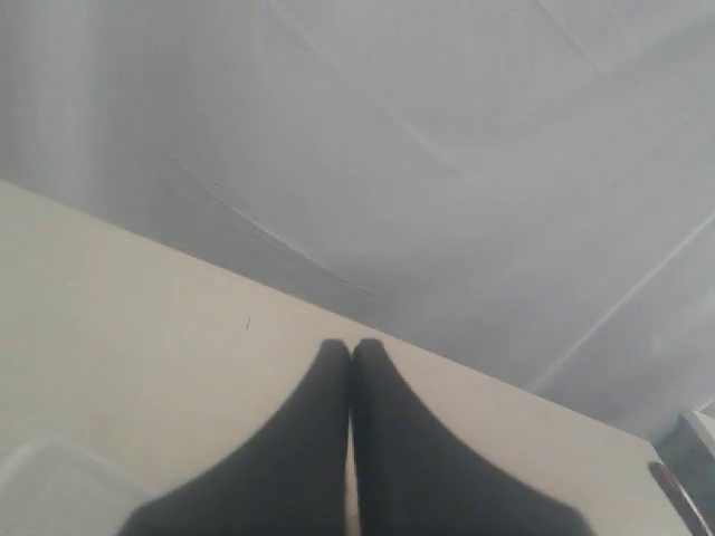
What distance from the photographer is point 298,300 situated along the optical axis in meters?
0.68

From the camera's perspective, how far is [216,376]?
508mm

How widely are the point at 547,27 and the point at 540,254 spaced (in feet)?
1.42

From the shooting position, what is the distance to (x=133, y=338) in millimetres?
483

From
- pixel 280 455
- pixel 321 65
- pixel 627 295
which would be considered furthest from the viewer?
pixel 627 295

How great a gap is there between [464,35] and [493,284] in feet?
1.64

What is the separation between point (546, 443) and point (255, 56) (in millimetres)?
693

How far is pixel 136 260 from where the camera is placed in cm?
56.1

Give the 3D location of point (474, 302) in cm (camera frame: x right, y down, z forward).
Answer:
(24.1, 11.9, 112.1)

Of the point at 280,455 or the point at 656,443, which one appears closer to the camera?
the point at 280,455

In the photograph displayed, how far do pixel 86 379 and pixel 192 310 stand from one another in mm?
140

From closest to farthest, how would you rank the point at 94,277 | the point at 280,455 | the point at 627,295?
the point at 280,455, the point at 94,277, the point at 627,295

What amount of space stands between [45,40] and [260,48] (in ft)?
0.88

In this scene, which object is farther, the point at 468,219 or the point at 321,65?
the point at 468,219

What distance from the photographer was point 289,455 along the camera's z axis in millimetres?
70

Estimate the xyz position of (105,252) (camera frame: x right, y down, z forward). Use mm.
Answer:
(-245, 9, 541)

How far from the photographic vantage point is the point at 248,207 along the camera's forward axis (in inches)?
36.04

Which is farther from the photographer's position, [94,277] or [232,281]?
[232,281]

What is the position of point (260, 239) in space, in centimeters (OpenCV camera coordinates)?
(-16.6, -0.7, 95.7)

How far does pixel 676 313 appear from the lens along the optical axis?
4.073ft

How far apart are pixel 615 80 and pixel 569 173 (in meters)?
0.17

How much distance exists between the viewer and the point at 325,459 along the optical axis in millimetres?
69

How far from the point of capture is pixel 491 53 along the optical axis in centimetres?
82.7
